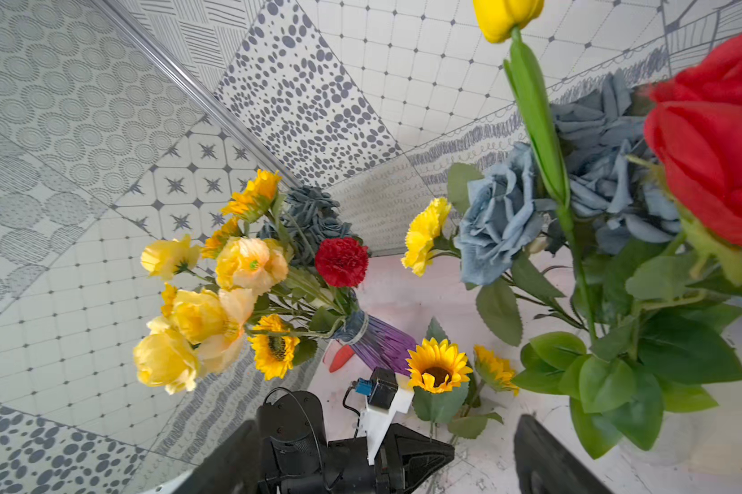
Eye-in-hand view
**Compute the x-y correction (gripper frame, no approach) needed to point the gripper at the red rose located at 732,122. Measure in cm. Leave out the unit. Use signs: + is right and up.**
(+12.0, +8.2)

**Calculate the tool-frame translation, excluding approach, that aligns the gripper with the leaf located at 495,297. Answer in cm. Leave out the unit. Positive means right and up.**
(+8.2, -3.3)

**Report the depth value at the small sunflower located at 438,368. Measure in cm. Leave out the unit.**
33.3

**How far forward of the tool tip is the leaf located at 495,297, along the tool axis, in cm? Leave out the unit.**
12.7

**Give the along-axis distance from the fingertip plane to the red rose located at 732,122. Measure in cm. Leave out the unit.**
5.1

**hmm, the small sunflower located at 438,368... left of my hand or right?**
right

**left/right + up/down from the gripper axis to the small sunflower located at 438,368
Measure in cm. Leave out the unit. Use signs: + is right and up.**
(+6.0, -15.9)

